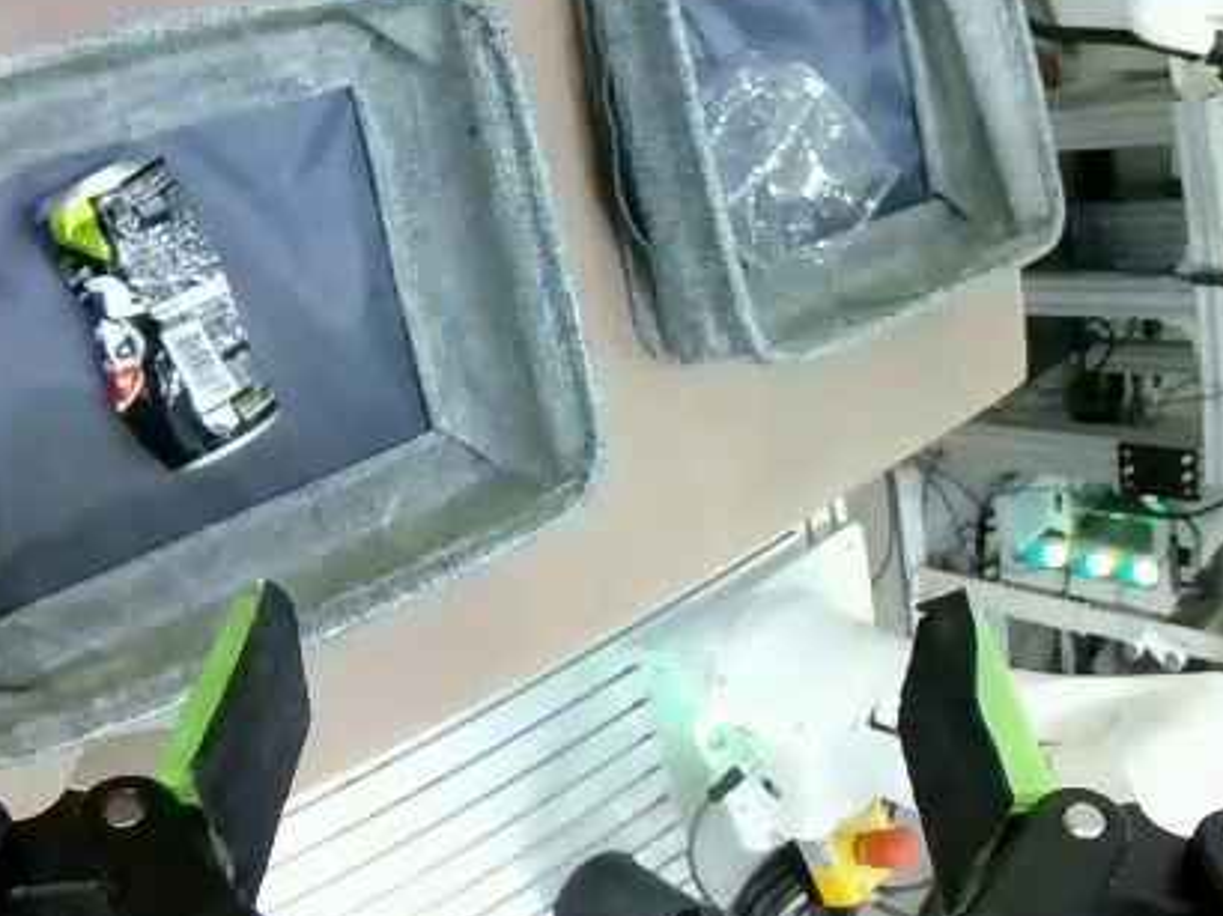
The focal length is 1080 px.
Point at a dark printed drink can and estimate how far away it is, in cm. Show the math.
Position in the image: (129, 249)
Endpoints: (102, 172), (216, 458)
Size in the image = sqrt((216 - 102)^2 + (458 - 172)^2) = 308 px
Physical size ≈ 11.1 cm
Depth = focal length * physical size / size in the image = 1080 * 11.1 / 308 = 38.9 cm
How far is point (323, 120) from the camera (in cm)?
40.2
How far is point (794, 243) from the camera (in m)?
0.523
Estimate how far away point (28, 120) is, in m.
0.344
